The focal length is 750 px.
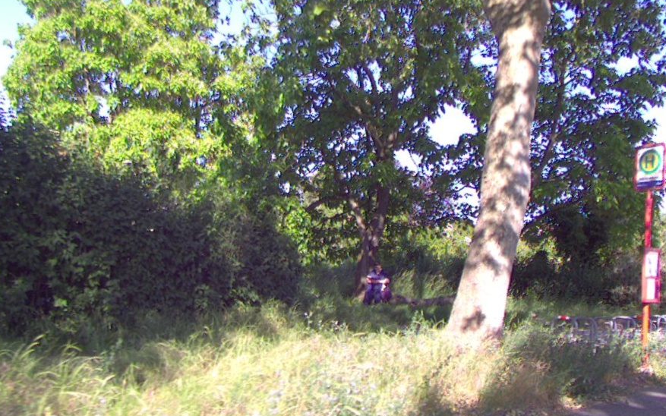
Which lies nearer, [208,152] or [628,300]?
[628,300]

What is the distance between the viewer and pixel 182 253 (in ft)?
38.6

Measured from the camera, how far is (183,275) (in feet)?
38.2

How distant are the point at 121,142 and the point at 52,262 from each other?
67.8ft

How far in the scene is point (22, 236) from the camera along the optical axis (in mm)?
9663

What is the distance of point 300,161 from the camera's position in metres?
21.1

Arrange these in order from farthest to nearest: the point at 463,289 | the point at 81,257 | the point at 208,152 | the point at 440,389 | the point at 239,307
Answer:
the point at 208,152
the point at 239,307
the point at 81,257
the point at 463,289
the point at 440,389

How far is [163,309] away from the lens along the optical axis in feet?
36.2

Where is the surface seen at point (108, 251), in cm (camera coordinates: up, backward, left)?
(-59, -1049, 321)

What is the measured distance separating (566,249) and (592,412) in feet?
71.4

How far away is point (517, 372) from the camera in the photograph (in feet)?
22.9

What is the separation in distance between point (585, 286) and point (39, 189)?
18.9 m

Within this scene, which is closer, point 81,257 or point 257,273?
point 81,257

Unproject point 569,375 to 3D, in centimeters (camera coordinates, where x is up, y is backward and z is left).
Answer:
(-177, -841, -256)

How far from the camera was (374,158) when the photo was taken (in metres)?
23.1

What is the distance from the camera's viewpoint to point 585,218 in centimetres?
2600

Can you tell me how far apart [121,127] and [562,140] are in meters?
16.4

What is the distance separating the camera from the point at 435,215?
88.1 ft

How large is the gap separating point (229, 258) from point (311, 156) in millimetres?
11349

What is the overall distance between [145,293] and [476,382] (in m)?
5.64

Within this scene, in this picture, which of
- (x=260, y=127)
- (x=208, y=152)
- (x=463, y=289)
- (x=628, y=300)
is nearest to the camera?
(x=463, y=289)

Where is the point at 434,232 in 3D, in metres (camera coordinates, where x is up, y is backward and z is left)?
(-0.87, -27.43, -3.56)

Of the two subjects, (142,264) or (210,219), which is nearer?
(142,264)
